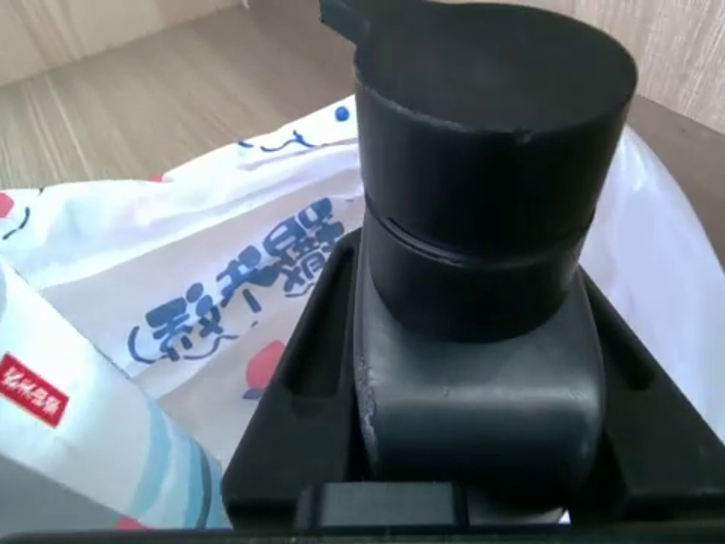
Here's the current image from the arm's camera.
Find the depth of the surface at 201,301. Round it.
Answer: 20 centimetres
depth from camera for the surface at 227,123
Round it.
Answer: 38 centimetres
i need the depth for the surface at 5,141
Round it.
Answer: 39 centimetres
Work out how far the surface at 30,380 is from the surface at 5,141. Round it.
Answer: 39 centimetres
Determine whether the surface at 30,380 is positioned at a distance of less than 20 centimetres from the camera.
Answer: yes
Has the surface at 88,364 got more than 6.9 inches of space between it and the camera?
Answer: no
